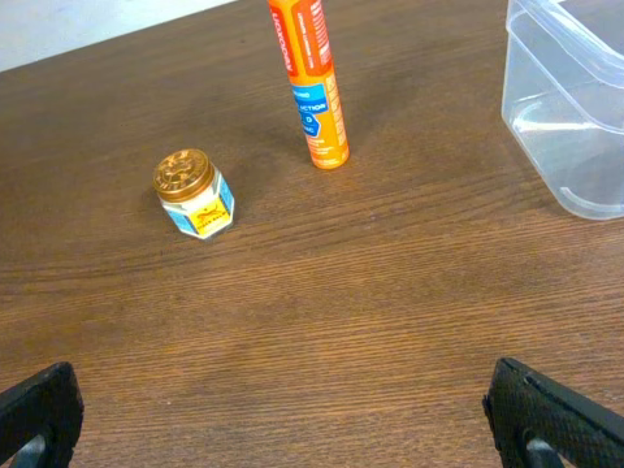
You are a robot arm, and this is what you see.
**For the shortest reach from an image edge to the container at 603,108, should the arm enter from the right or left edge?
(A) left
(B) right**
(B) right

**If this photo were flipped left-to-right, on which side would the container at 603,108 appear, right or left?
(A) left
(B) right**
(A) left

